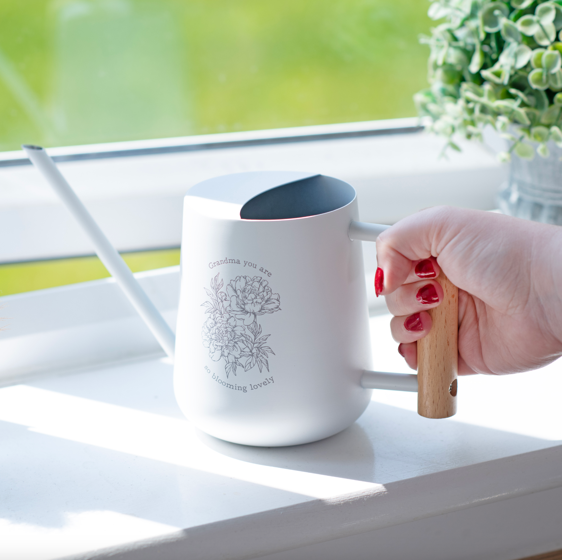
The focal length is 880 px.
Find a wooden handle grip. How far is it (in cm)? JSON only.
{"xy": [440, 357], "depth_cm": 45.8}
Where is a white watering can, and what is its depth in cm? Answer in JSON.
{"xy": [276, 307], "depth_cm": 44.0}
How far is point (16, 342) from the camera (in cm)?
59.4
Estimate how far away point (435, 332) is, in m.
0.459
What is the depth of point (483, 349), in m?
0.524
